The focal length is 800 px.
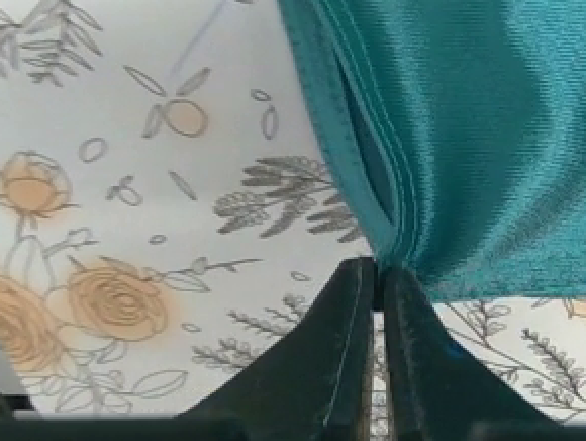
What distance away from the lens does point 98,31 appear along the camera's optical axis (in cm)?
16.7

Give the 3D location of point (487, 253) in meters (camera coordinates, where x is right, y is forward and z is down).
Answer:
(0.042, 0.166, 0.007)

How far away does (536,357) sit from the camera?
0.196m

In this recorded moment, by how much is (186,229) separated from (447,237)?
0.216 ft

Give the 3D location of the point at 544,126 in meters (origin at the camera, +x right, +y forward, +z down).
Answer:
(0.049, 0.150, -0.018)

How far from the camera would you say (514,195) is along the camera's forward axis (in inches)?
6.20

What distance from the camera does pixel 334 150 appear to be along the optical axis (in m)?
0.169

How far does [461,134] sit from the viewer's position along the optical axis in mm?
154

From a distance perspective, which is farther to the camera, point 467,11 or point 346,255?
point 346,255

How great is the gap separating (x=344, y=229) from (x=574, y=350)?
6.6 centimetres

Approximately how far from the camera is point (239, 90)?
16.8 centimetres

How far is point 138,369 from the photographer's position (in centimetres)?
23.1

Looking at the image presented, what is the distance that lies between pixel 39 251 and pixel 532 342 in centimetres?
12.7

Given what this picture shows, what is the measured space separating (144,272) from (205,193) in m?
0.033

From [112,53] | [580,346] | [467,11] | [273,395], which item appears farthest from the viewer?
[580,346]

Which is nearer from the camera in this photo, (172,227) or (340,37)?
(340,37)

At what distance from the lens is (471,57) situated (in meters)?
0.148

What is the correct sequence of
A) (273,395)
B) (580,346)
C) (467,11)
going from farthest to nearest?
(580,346), (467,11), (273,395)

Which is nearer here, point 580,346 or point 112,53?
point 112,53

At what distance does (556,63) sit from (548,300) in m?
0.064

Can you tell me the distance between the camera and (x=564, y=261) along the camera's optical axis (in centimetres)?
16.6

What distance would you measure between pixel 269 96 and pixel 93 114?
1.63 inches

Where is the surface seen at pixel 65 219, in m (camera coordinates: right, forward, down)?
(-0.055, 0.202, 0.000)
